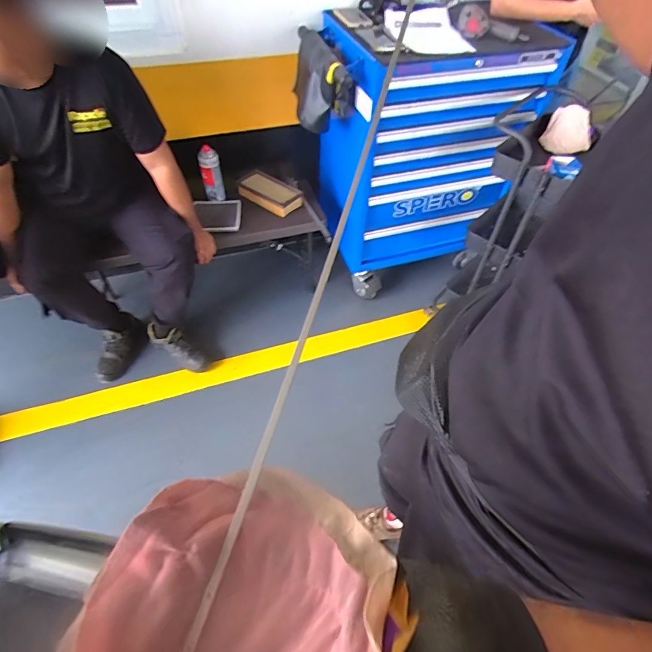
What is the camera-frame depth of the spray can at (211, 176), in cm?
155.8
